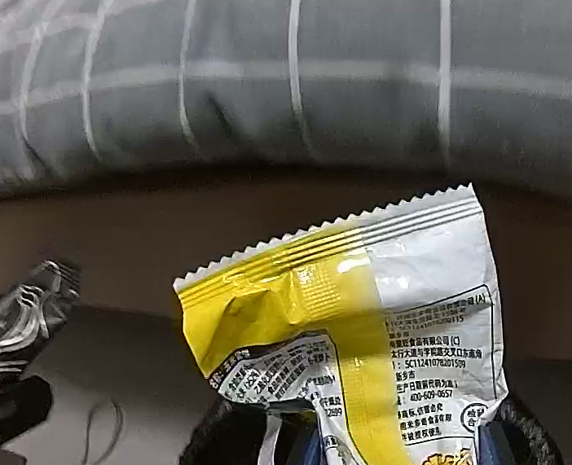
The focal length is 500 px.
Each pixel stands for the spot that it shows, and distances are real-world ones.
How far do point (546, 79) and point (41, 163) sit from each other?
0.222m

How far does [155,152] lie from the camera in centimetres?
20.1

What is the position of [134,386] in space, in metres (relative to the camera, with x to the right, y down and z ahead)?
(-0.234, 0.217, 0.706)

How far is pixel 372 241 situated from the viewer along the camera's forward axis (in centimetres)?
10.8

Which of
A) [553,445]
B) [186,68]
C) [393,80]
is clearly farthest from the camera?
[553,445]

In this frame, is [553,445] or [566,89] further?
[553,445]

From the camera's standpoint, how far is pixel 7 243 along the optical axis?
39.3 centimetres

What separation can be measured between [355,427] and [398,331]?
0.076 ft

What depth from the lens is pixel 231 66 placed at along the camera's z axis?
0.562 feet

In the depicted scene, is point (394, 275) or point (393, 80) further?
point (393, 80)

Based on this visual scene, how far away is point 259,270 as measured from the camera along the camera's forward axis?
0.111 metres

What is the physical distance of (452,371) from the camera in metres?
0.102

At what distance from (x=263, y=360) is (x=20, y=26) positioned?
0.789 ft

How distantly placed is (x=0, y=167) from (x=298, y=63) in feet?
0.611

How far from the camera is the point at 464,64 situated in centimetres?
13.9

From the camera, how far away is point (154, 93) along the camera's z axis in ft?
0.606

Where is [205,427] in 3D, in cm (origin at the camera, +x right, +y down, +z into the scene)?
(-6.4, 14.1, 35.2)

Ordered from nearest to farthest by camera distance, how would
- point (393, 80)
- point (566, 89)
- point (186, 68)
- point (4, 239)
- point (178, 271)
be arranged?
point (566, 89) < point (393, 80) < point (186, 68) < point (178, 271) < point (4, 239)

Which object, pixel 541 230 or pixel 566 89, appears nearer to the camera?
pixel 566 89

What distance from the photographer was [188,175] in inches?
9.70

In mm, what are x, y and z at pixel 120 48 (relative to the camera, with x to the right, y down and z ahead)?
(-71, -76, 190)

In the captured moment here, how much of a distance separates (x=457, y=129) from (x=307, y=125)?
0.050 meters

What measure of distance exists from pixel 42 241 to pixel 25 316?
0.683 feet
